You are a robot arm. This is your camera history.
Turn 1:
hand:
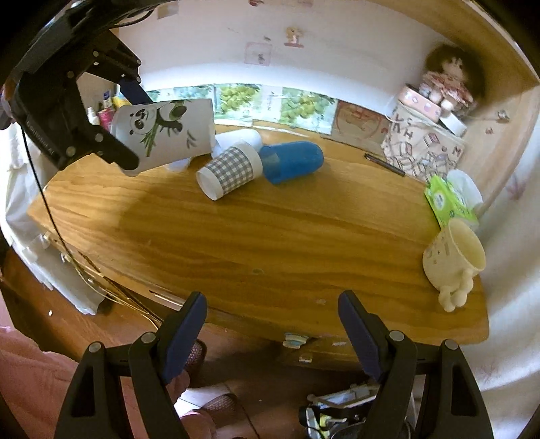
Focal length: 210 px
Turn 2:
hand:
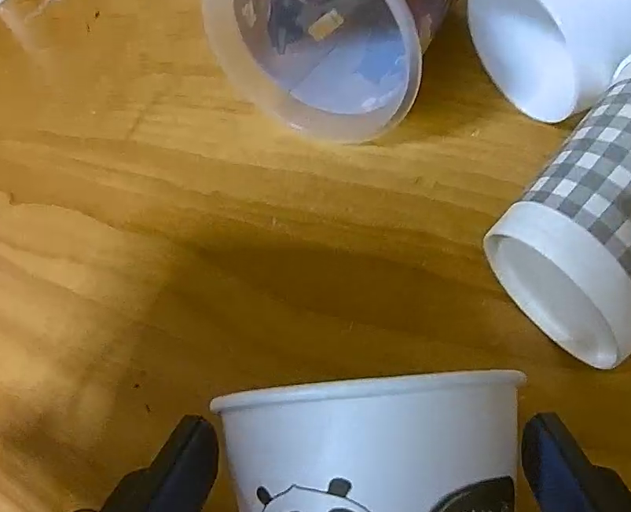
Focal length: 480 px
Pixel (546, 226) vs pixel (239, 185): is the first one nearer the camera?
yes

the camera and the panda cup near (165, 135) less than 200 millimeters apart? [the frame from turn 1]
yes

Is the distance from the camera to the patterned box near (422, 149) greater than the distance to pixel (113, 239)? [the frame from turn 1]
yes

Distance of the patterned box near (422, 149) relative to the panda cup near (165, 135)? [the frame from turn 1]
~514 millimeters

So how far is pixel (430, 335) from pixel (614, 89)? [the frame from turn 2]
~97 millimeters

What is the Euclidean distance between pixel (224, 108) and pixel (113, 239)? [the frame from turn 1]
~513 millimeters

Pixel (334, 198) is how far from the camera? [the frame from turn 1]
~340 millimeters

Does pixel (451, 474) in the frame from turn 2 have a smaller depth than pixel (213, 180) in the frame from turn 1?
yes

